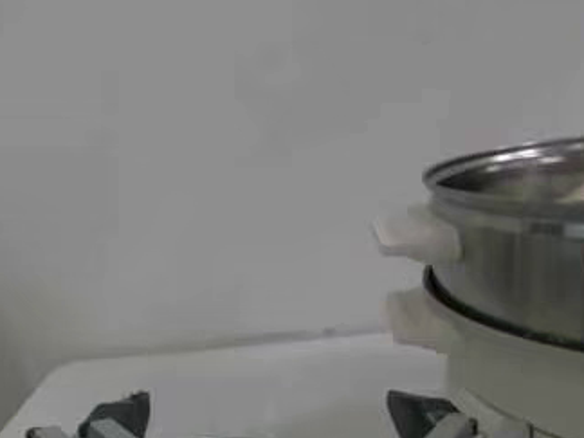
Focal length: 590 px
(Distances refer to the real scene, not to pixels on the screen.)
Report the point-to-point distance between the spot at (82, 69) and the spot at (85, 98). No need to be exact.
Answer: Roughly 3 cm.
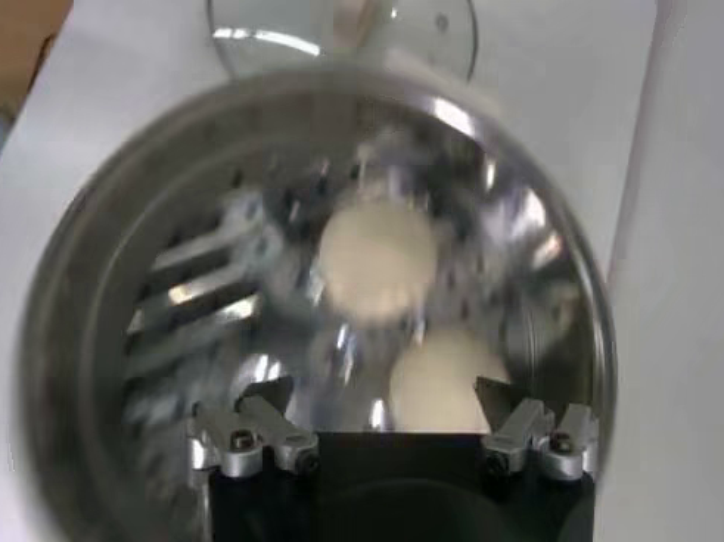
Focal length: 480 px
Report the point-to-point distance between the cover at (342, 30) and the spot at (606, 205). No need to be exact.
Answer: Roughly 35 cm.
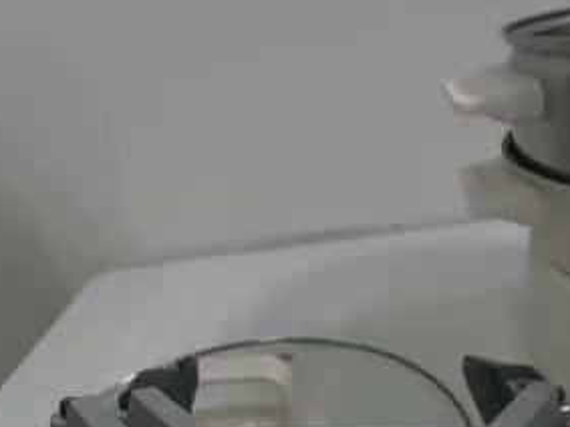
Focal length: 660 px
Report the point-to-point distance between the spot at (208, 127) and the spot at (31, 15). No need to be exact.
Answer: Roughly 22 cm.
